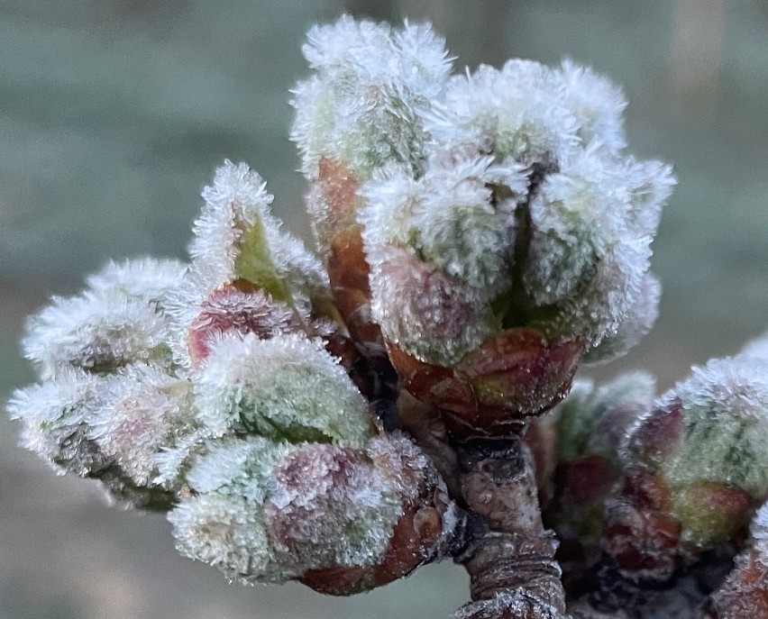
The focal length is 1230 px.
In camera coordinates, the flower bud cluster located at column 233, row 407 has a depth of 4 centimeters.
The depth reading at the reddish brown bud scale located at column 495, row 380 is 4 centimeters.
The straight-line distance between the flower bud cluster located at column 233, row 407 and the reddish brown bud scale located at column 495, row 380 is 1 centimeter.
